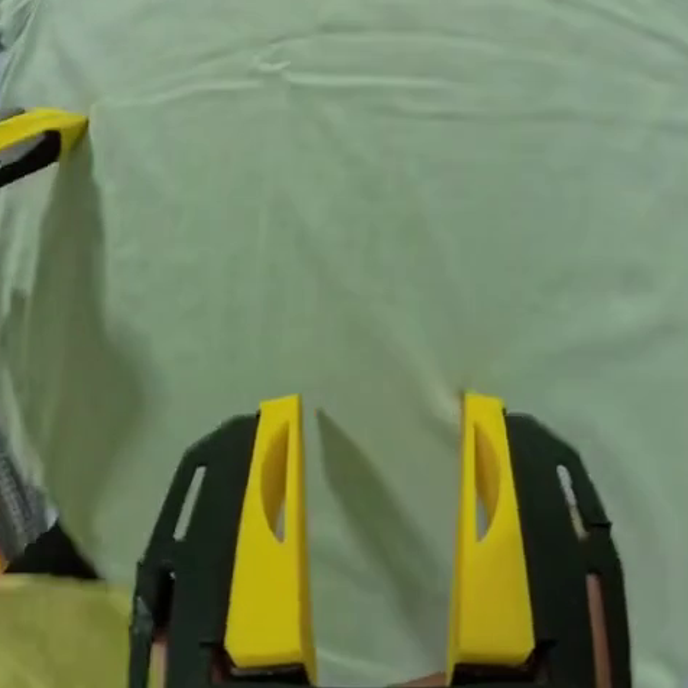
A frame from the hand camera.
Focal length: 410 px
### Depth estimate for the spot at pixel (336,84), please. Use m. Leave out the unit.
0.212

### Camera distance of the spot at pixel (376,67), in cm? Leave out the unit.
20.4

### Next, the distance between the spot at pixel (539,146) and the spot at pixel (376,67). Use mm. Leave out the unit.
98

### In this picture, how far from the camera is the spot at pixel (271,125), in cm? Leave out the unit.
22.6

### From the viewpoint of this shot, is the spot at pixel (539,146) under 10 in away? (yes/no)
yes

